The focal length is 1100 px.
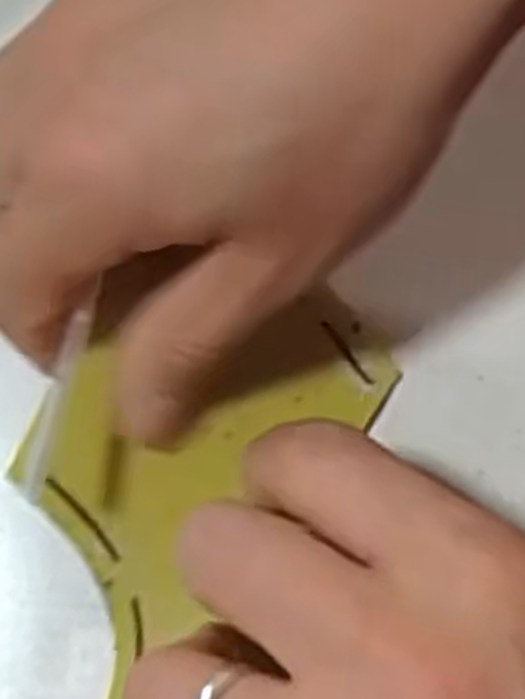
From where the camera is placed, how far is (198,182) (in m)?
0.20

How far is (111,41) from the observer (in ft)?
0.67

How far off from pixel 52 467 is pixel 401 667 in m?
0.10

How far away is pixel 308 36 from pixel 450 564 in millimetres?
95

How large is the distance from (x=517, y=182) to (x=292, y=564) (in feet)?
0.44

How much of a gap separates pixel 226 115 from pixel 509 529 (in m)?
0.09

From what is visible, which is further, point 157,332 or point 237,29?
point 157,332

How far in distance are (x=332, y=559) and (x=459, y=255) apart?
119 mm

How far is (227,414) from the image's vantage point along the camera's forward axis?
26.3 cm

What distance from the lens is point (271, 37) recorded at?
0.628ft

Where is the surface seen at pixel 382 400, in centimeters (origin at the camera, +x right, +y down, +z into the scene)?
(2.9, 1.2, 26.9)

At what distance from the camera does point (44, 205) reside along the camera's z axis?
0.21 m

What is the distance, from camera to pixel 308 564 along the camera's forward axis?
7.73 inches

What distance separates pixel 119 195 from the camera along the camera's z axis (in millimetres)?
202

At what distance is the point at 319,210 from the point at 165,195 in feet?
0.09

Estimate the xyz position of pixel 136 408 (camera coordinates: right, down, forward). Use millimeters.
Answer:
(-28, 12, 244)

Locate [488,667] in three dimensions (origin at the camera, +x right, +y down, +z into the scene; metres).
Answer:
(0.037, 0.051, 0.184)

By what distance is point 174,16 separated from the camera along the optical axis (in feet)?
0.65

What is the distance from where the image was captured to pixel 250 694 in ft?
0.65
